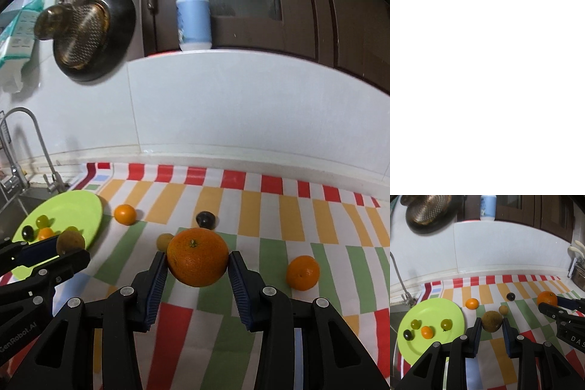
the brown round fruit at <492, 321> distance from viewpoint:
0.10 m
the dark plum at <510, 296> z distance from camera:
0.28 m
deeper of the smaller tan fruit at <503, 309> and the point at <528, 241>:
the point at <528, 241>
